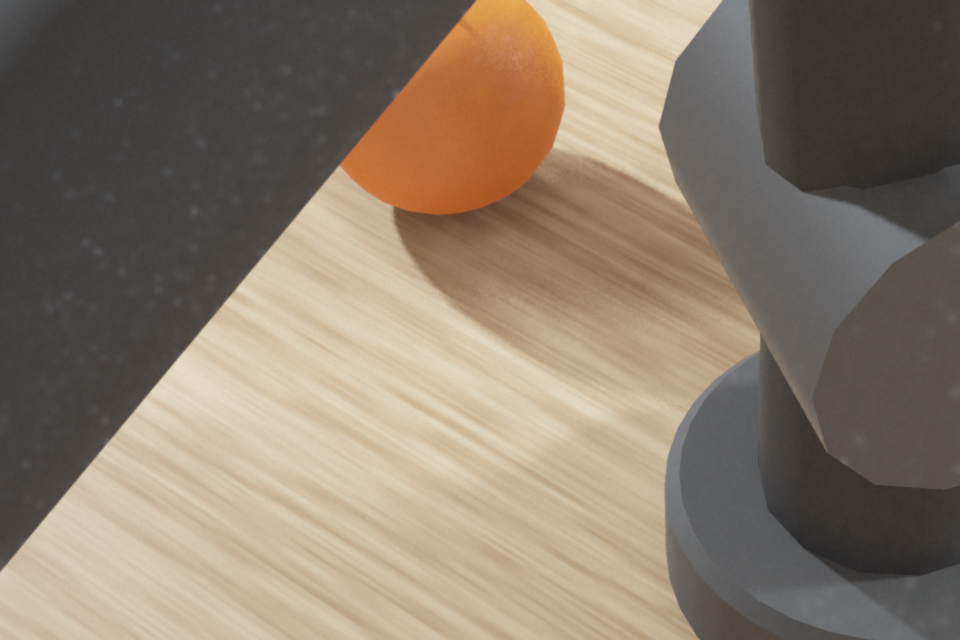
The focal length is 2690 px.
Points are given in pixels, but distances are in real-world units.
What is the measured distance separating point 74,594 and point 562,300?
176 mm

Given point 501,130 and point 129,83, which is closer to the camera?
point 129,83

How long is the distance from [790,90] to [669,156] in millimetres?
88

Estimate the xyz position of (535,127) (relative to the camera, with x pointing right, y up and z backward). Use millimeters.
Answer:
(17, 59, -818)

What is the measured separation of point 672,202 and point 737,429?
5.33 inches

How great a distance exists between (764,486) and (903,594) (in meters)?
0.049

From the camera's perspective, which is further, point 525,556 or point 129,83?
point 525,556

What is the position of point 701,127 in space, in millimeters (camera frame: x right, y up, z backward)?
(54, 47, -652)

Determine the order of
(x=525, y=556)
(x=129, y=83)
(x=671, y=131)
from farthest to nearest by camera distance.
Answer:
(x=525, y=556), (x=671, y=131), (x=129, y=83)

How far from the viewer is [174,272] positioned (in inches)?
17.53

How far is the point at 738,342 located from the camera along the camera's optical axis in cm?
80.5

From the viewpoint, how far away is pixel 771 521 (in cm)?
71.0

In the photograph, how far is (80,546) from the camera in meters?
0.765

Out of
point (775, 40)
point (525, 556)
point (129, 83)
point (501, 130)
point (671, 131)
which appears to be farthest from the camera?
point (501, 130)

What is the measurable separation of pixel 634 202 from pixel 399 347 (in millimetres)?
95

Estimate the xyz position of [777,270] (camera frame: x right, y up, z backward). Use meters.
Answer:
(0.068, 0.011, -0.619)

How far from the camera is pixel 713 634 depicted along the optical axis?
712mm

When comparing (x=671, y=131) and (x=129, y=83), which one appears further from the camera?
(x=671, y=131)

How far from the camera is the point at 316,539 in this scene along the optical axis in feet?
2.497

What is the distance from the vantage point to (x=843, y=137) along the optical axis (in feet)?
1.946

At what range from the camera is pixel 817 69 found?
0.583 m

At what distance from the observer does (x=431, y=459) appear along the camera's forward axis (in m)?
0.780

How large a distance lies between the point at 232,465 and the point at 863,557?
0.195 meters
